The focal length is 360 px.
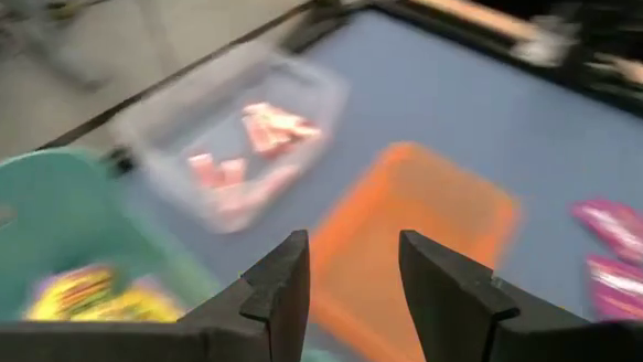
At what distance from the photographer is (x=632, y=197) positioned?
1.388 feet

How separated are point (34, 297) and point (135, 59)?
2.048 metres

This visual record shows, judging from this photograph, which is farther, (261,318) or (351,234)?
(351,234)

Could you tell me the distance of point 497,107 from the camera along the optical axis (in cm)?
51.4

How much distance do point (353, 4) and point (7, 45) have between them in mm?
2279

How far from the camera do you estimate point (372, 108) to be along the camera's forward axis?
0.492 meters

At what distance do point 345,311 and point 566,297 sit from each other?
8.38 inches

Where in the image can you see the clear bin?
[240,131]

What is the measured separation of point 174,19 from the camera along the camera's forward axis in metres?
2.288

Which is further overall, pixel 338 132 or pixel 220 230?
pixel 338 132

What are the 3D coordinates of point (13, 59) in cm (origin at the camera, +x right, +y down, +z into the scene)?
(-164.7, -65.2, 190.3)

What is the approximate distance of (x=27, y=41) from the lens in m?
2.018

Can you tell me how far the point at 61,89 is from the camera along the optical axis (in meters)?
1.783

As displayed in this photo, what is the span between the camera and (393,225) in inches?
14.51

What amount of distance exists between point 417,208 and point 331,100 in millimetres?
151

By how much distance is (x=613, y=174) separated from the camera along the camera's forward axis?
0.444 m

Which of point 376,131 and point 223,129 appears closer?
point 223,129

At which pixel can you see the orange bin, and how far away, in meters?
[419, 198], 0.378 meters

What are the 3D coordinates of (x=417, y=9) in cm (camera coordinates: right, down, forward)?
(17.5, -31.3, 65.8)
